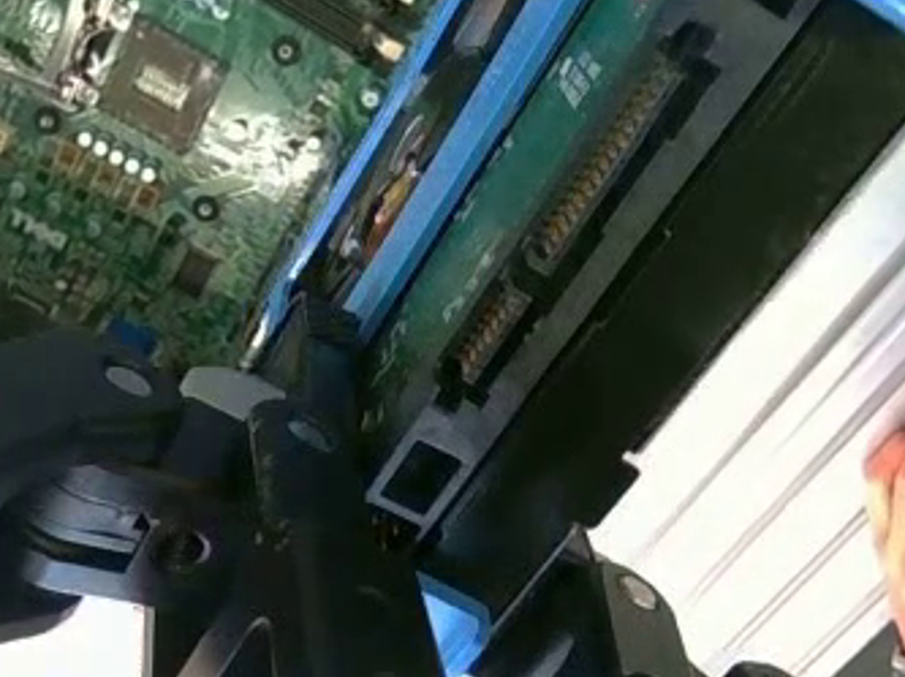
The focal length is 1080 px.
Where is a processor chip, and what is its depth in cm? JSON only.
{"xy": [161, 88], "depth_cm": 44.1}
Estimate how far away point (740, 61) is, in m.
0.101
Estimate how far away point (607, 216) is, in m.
0.111
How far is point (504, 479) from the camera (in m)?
0.125
